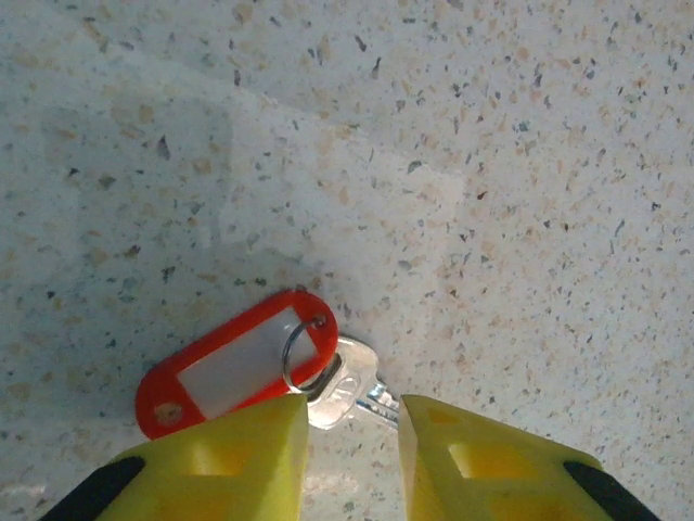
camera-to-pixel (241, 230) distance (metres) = 0.093
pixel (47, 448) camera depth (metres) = 0.087
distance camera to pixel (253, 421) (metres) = 0.075
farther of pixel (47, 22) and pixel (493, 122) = pixel (493, 122)
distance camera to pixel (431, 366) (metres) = 0.123
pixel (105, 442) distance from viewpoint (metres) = 0.091
